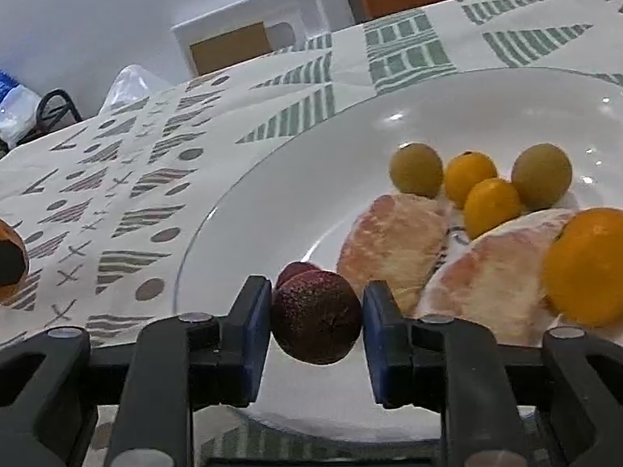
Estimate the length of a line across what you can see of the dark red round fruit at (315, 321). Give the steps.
Physical span ~ 2.0 cm
Edges: (307, 362), (325, 271)
Apparent span = sqrt((325 - 307)**2 + (362 - 271)**2) = 93 px
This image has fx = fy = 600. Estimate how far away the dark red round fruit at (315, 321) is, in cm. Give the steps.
Depth = focal length * physical span / apparent span = 600 * 2.0 / 93 = 12.9 cm
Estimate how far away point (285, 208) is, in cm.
28.1
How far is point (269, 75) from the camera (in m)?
0.508
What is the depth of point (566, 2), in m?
0.415
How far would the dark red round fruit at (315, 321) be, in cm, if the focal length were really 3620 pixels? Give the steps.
Depth = focal length * physical span / apparent span = 3620 * 2.0 / 93 = 77.8 cm
